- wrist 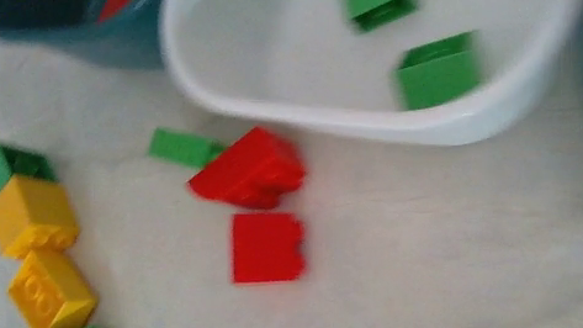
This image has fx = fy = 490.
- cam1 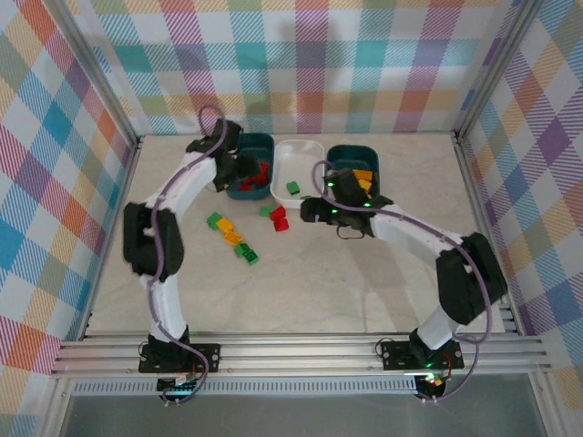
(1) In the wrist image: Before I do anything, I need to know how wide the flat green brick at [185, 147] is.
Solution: The flat green brick at [185, 147]: about 16 millimetres.
